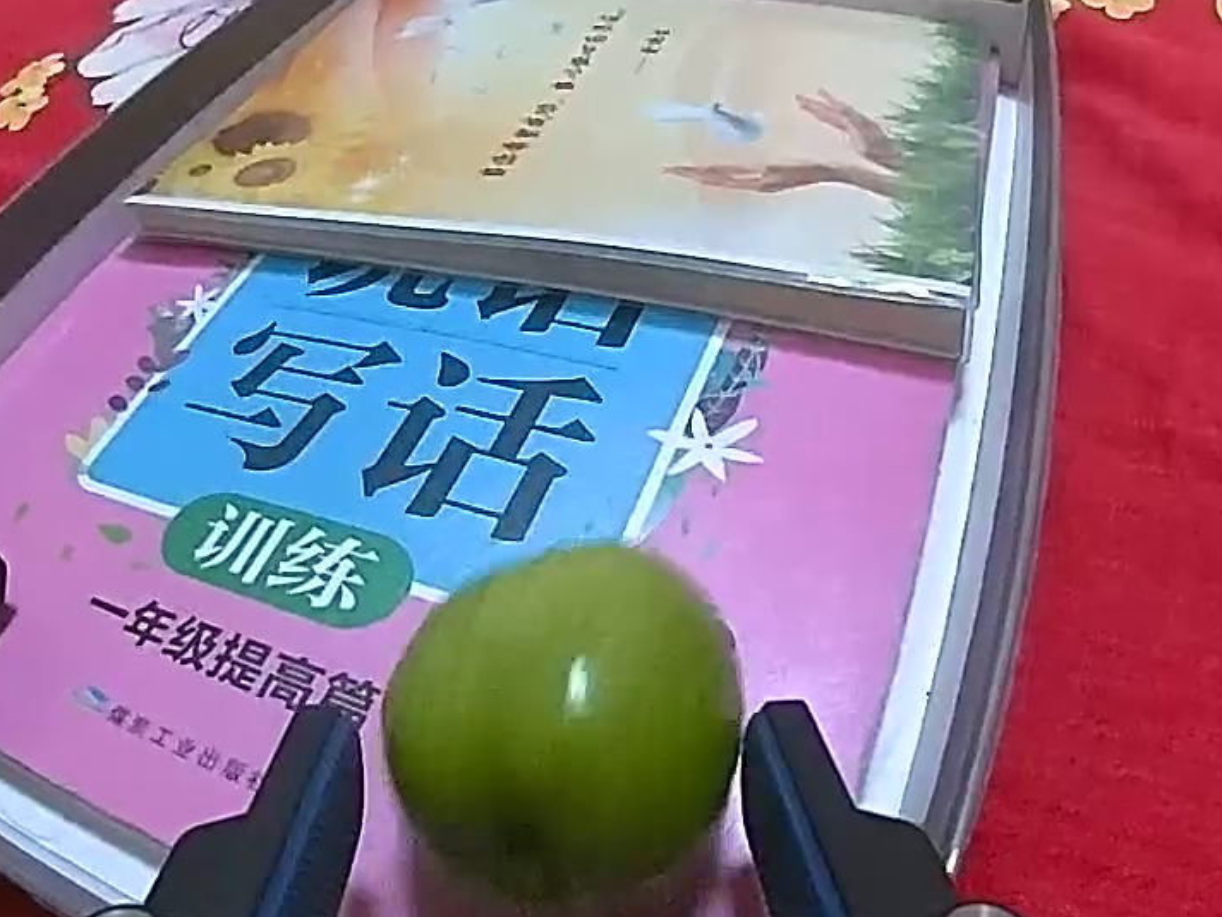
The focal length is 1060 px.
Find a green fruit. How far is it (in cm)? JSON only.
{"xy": [567, 710], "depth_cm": 9.9}
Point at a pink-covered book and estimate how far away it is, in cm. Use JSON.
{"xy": [232, 476], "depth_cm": 19.6}
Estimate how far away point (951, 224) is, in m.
0.21
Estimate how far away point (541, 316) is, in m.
0.22
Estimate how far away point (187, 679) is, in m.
0.17
